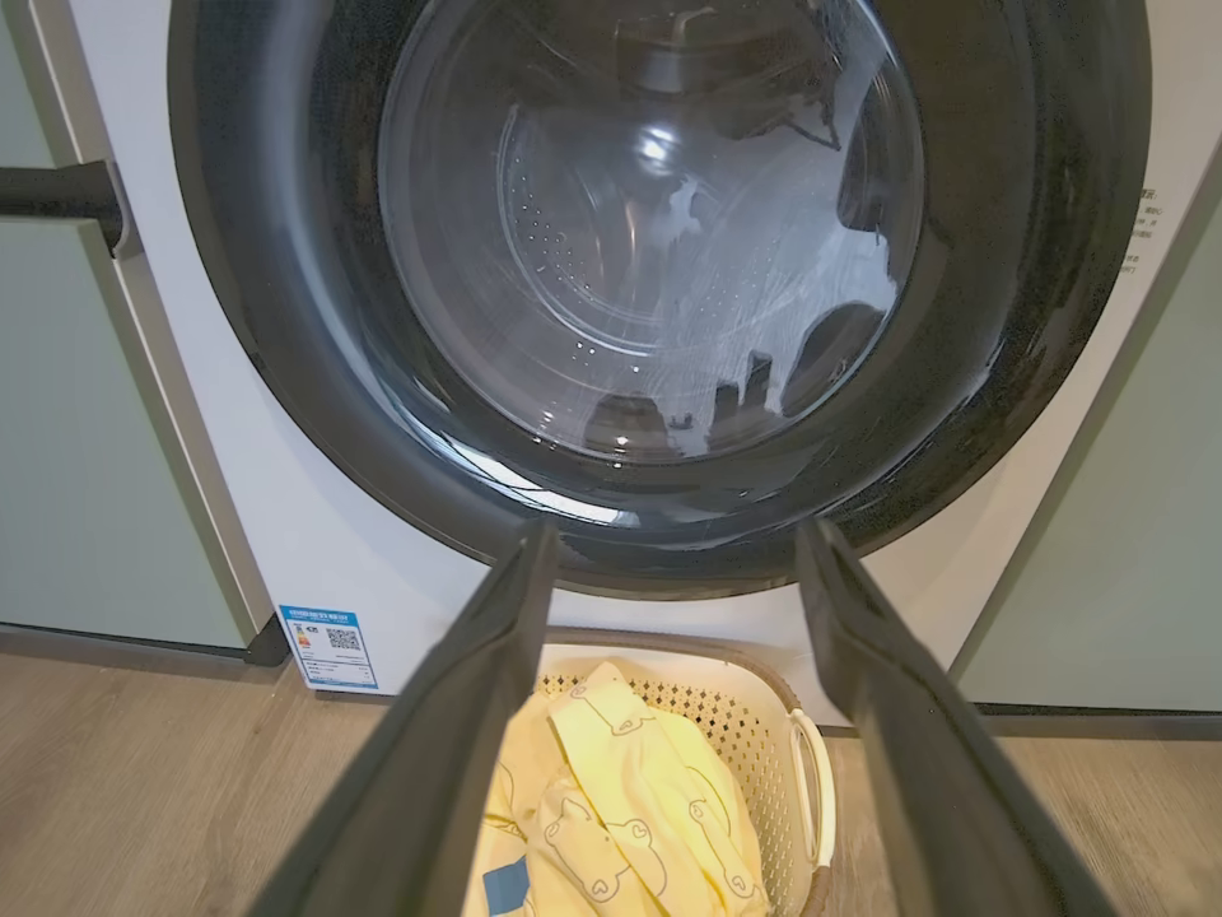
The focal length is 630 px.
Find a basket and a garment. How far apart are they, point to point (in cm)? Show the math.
Basket: at (695, 679), depth ≈ 52.8 cm
Garment: at (615, 836), depth ≈ 41.5 cm
Difference in the image plane ≈ 8.5 cm
Depth difference = 52.8 − 41.5 = 11.3 cm
Total distance = √(difference in the image plane² + depth difference²) = √(8.5² + 11.3²) = 14.1 cm
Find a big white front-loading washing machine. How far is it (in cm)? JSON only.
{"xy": [644, 269], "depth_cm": 37.2}
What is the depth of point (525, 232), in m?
0.360
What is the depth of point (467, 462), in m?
0.404
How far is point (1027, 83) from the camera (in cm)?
27.3
